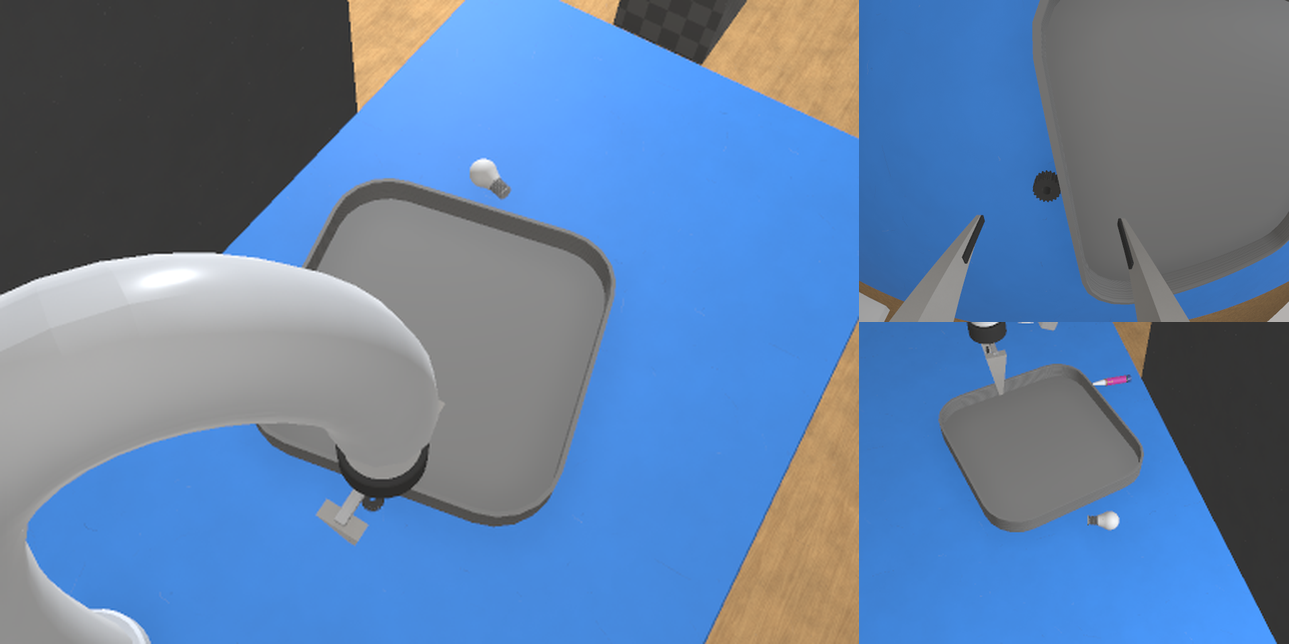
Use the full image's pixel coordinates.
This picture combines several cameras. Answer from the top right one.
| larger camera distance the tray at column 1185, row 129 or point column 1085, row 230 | point column 1085, row 230 |
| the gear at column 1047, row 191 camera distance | 0.163 metres |
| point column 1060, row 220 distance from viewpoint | 0.185 metres |
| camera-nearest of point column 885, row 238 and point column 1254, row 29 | point column 1254, row 29 |
